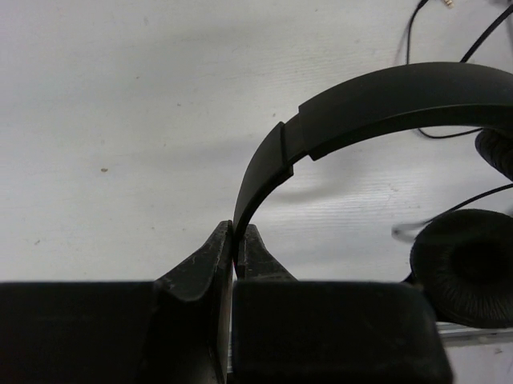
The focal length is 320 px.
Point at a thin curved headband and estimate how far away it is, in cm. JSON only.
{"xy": [396, 99], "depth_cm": 8.2}
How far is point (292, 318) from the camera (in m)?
0.032
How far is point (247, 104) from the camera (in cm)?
31.2
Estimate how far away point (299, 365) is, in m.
0.029
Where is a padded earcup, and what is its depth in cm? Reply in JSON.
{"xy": [462, 254], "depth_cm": 17.3}
